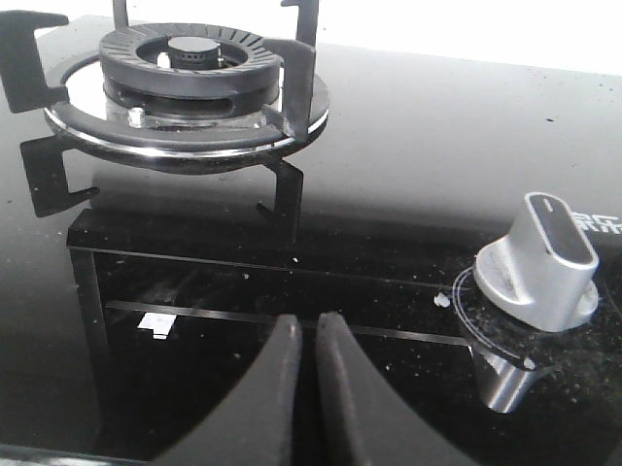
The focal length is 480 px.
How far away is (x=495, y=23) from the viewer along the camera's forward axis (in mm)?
562

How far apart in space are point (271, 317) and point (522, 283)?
0.09m

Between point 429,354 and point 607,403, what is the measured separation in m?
0.06

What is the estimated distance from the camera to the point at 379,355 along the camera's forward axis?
0.16 m

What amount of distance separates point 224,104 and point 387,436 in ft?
0.80

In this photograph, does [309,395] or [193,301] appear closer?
[309,395]

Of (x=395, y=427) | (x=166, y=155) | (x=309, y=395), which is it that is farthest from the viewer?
(x=166, y=155)

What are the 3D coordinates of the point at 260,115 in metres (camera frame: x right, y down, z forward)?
(-0.031, -0.060, 0.292)

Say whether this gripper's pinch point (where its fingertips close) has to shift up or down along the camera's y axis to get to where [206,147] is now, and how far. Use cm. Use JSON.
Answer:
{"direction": "up", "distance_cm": 6.8}

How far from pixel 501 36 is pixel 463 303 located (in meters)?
0.48

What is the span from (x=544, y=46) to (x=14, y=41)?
0.55m

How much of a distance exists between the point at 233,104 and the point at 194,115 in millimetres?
23

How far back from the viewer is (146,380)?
15.0 centimetres

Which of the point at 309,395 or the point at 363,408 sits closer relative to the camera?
the point at 363,408

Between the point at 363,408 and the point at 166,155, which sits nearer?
the point at 363,408

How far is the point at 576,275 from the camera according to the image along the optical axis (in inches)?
5.80

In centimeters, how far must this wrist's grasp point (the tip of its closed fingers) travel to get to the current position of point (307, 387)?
3.9

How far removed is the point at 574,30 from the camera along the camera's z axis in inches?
22.10

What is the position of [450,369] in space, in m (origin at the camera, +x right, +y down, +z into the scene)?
(0.046, 0.052, 0.161)

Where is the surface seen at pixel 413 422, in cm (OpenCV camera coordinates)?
(1.5, 3.1, 7.1)

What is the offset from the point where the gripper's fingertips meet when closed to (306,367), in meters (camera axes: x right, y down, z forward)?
(-0.001, 0.017, 0.039)

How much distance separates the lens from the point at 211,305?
0.597 feet

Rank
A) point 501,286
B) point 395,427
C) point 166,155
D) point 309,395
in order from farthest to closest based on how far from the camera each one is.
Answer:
point 166,155 → point 501,286 → point 309,395 → point 395,427

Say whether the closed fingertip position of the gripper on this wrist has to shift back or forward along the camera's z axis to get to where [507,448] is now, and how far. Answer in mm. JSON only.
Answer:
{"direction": "forward", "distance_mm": 22}

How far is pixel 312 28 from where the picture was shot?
1.203 feet

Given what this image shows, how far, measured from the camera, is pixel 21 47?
9.69 inches

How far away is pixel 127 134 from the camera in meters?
0.26
